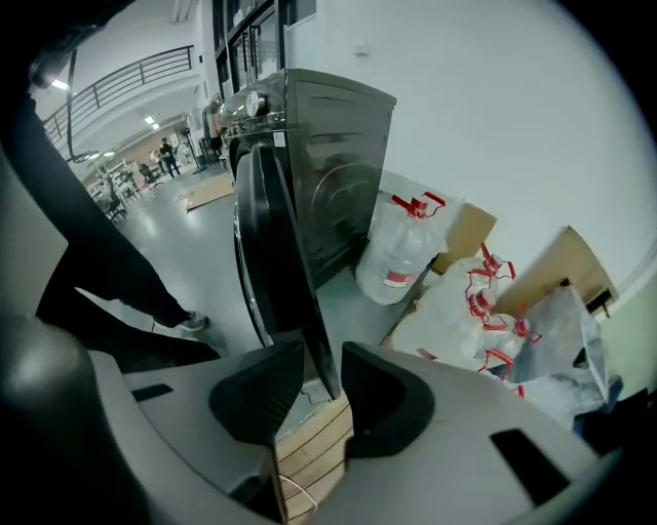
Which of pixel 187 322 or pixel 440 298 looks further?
pixel 187 322

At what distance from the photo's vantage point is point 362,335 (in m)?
0.662

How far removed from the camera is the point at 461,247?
0.739m

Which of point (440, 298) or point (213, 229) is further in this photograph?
point (213, 229)

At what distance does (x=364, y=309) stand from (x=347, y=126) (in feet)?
2.397

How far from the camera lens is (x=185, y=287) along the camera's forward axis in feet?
2.710

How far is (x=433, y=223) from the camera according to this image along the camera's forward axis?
0.478m

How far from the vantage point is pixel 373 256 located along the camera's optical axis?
0.654 meters

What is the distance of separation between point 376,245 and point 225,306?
0.840 meters

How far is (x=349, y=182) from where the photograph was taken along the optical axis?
48.2 centimetres

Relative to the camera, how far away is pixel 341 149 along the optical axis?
1.221 ft

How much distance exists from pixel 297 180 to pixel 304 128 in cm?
12.1

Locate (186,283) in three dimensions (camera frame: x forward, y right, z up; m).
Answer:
(0.846, -0.961, -0.125)

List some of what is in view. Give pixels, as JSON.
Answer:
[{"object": "door", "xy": [272, 268]}]

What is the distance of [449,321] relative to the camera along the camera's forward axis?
0.380 m

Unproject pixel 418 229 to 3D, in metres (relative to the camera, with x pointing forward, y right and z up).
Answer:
(0.471, 0.308, 0.122)

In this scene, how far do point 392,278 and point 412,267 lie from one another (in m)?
0.094

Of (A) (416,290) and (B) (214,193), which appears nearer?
(A) (416,290)
